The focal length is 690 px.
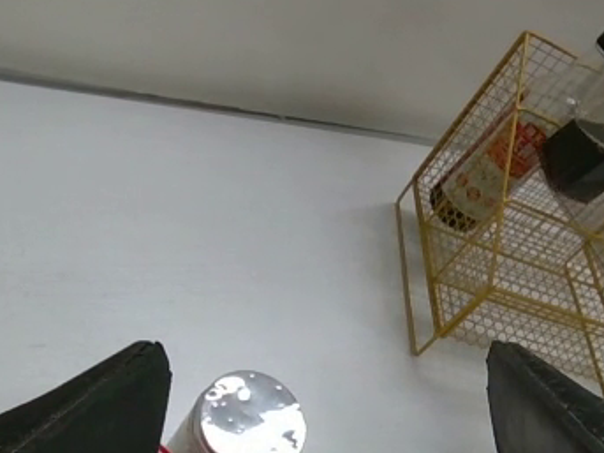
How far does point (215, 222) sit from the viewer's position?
2.068 feet

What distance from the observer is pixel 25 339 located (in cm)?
47.9

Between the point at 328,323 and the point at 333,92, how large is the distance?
1.040 ft

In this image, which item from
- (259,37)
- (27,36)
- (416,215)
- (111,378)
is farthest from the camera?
(416,215)

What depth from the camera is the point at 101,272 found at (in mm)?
542

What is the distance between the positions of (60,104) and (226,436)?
16.50 inches

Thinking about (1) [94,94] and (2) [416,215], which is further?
(2) [416,215]

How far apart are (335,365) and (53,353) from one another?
225 millimetres

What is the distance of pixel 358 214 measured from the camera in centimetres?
73.0

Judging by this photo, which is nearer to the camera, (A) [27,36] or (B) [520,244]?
(A) [27,36]

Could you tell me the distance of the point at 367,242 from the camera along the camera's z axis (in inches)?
27.83

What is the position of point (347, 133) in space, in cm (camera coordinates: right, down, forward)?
(5.5, -10.9, 82.3)

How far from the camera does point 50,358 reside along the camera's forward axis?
0.478 metres

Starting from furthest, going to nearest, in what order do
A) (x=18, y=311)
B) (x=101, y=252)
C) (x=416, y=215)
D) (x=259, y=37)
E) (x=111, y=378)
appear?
(x=416, y=215)
(x=259, y=37)
(x=101, y=252)
(x=18, y=311)
(x=111, y=378)

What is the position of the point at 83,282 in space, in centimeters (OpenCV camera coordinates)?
(-16.3, 4.3, 52.9)

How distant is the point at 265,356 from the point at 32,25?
0.357 m

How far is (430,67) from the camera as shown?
83.7 centimetres

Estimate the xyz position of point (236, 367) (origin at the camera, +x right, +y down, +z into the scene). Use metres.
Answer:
(-0.050, 0.111, 0.538)

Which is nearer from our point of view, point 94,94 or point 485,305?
point 94,94

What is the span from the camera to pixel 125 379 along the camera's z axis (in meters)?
0.122

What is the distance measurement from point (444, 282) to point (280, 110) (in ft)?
0.911

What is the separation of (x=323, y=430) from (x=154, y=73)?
0.395 metres

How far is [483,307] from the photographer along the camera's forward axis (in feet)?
2.361
